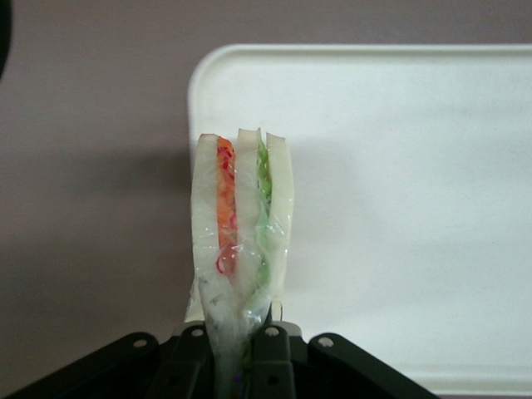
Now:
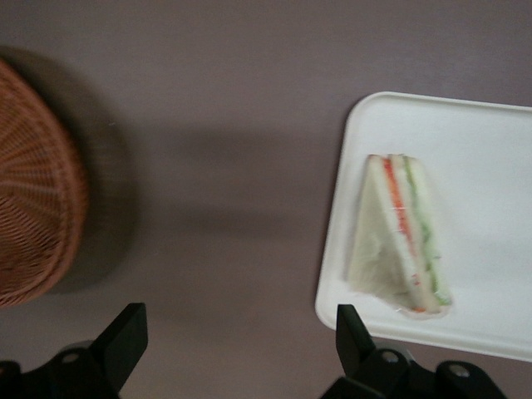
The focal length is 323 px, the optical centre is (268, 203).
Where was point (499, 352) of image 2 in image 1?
[463, 387]
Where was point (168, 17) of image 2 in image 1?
out of view
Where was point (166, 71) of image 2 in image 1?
out of view
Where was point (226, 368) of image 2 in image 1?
out of view
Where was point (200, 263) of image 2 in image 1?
[43, 326]
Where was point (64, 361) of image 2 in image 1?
on the gripper
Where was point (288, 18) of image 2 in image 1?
out of view
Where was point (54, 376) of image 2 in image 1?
on the gripper
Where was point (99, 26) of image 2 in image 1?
out of view
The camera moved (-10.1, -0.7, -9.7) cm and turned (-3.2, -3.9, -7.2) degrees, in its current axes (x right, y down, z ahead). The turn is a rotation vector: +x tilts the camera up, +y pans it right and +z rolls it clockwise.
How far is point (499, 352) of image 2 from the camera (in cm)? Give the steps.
In image 1: (463, 387)
Lens distortion: small
With the camera's turn undone = (463, 387) rotated by (3.2, 3.9, 7.2) degrees = (463, 395)
Disparity in y = 395 - 352 = 43 px
Pixels from centre = 395 - 203 = 192 px
Depth = (focal length * move down - pixels from centre * move ahead) / disparity = (323 * (-0.7) - 192 * (-9.7)) / 43 = (-226.1 - (-1862.4)) / 43 = 1636.3 / 43 = 38.1 cm
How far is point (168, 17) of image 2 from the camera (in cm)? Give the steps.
In image 1: out of view, so can't triangulate
Estimated depth ≈ 31.0 cm
